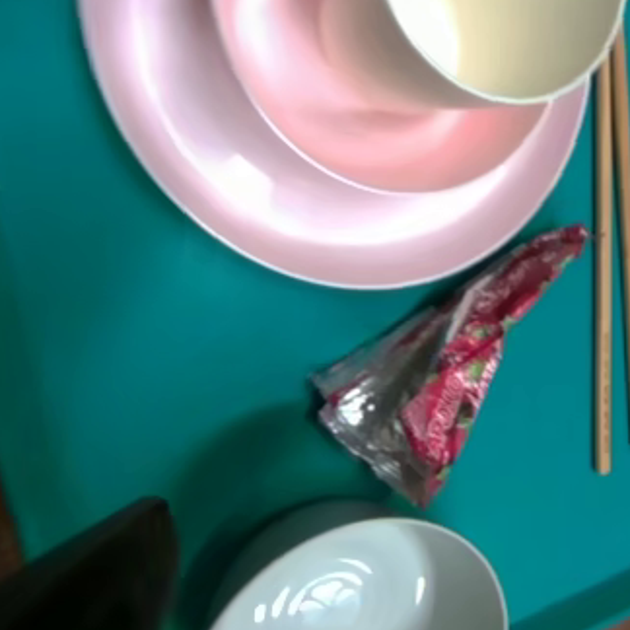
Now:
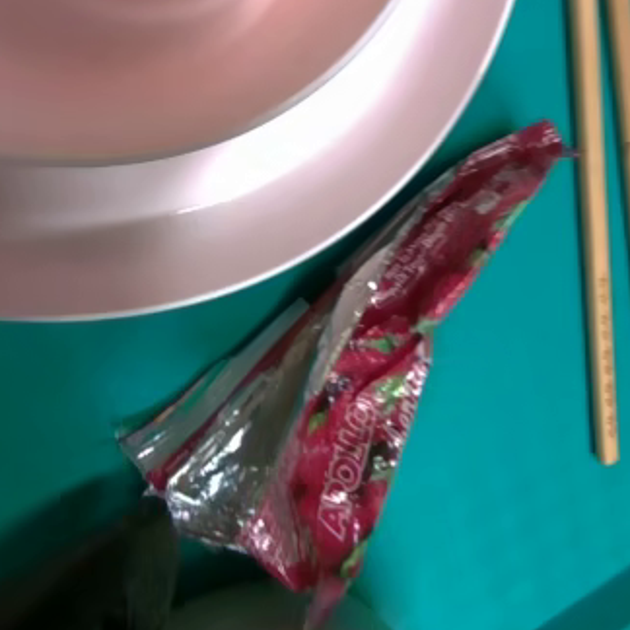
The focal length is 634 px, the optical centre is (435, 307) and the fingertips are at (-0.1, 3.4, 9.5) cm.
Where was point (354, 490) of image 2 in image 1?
[447, 430]
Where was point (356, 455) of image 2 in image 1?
[451, 407]
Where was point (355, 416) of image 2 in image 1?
[452, 383]
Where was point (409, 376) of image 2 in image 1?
[487, 365]
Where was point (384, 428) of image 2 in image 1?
[468, 395]
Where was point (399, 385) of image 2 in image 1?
[481, 371]
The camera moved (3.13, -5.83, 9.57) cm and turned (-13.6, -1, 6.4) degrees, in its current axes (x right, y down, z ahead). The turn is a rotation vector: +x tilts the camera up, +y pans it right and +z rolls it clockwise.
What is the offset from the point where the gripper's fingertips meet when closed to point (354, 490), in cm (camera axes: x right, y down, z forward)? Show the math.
In image 1: (447, 430)
Lens distortion: small
With the camera's turn undone = (447, 430) rotated by (13.6, 1, -6.4) degrees = (463, 276)
Shift in y = 276 - 490 = -214 px
Pixels from centre = 276 - 307 = -31 px
Depth = (focal length * move down - pixels from centre * move ahead) / shift = (634 * (-5.83) - (-31) * 9.57) / (-214) = (-3696.22 - (-296.67)) / (-214) = -3399.55 / (-214) = 15.9 cm
Right of the camera = (x - centre x) * depth / focal length = (354 - 435) * 15.9 / 634 = -2.0 cm
Down from the camera = (y - centre y) * depth / focal length = (490 - 307) * 15.9 / 634 = 4.6 cm
Offset = (right, down, depth) - fingertips = (-2.0, 4.6, 15.9) - (-0.1, 3.4, 9.5) = (-1.9, 1.2, 6.4) cm
Between the fingers? no
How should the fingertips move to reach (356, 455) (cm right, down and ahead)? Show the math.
In image 1: (451, 407)
Lens distortion: small
With the camera's turn undone = (451, 407) rotated by (13.6, 1, -6.4) degrees = (464, 253)
Shift in y = 253 - 455 = -202 px
Pixels from centre = 253 - 307 = -54 px
Depth = (focal length * move down - pixels from centre * move ahead) / shift = (634 * (-5.83) - (-54) * 9.57) / (-202) = (-3696.22 - (-516.78)) / (-202) = -3179.44 / (-202) = 15.7 cm
Right of the camera = (x - centre x) * depth / focal length = (356 - 435) * 15.7 / 634 = -2.0 cm
Down from the camera = (y - centre y) * depth / focal length = (455 - 307) * 15.7 / 634 = 3.7 cm
Offset = (right, down, depth) - fingertips = (-2.0, 3.7, 15.7) - (-0.1, 3.4, 9.5) = (-1.9, 0.3, 6.2) cm
Between the fingers? no
